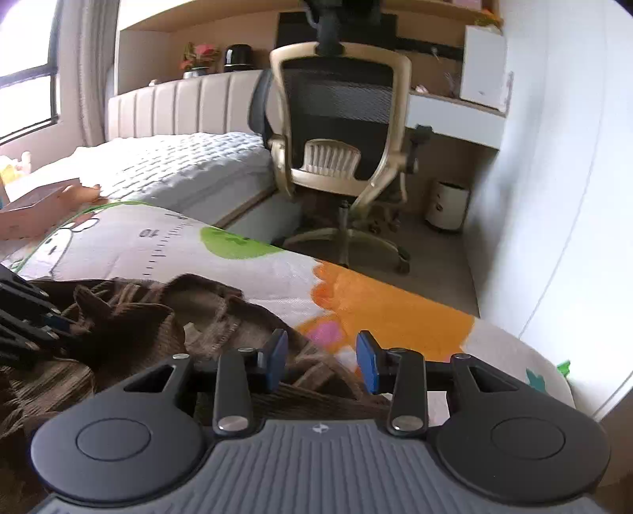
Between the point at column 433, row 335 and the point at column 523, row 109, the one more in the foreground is the point at column 433, row 335.
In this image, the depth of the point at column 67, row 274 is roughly 0.285m.
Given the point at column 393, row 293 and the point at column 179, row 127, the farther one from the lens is the point at column 179, row 127.
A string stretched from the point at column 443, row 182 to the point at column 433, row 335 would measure 1.515m.
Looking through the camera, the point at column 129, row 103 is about 1.315m away.
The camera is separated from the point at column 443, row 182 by 1.528m.
